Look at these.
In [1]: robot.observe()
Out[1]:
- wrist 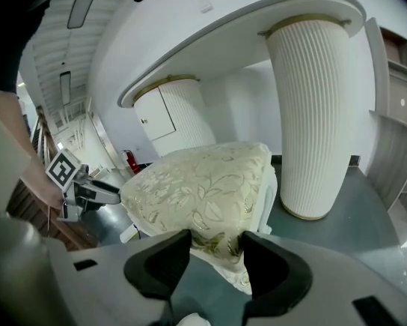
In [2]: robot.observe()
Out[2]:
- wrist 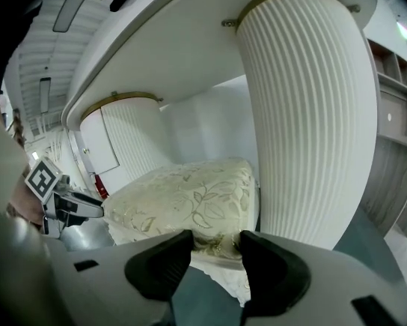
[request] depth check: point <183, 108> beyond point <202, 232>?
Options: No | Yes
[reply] Yes
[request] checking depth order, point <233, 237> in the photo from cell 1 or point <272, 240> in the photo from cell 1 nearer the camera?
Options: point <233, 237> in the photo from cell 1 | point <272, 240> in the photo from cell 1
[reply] point <272, 240> in the photo from cell 1
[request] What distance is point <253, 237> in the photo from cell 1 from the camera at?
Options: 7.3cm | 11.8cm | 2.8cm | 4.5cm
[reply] 7.3cm
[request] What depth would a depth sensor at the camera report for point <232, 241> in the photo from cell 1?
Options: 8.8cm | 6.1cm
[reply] 8.8cm
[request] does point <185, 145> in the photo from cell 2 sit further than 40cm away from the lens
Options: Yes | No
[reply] Yes
